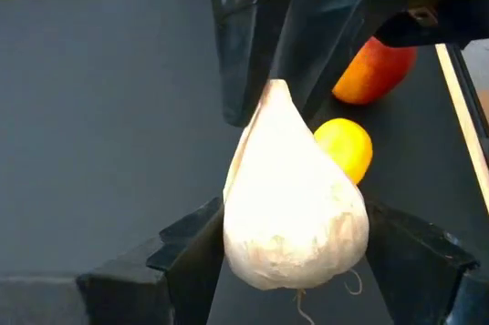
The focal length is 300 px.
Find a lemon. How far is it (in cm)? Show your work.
Location: (342, 137)
Edges: (327, 122), (368, 166)
Apparent span = sqrt((368 - 327)**2 + (166 - 122)**2) = 60 px
Physical span ~ 4.8 cm
Depth = focal length * physical span / apparent span = 300 * 4.8 / 60 = 24.0 cm
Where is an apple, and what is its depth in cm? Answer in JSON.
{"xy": [381, 65], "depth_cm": 24.8}
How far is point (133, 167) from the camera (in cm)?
25.2
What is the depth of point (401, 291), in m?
0.078
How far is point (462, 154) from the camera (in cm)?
29.8
